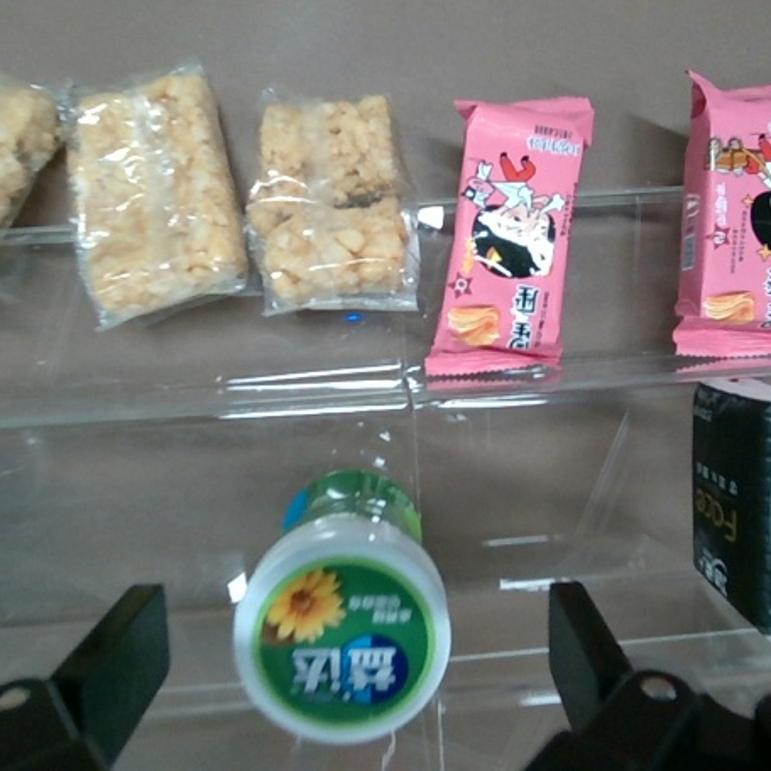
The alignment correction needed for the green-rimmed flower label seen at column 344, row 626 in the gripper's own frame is 0.2 in to the left and 0.5 in down.
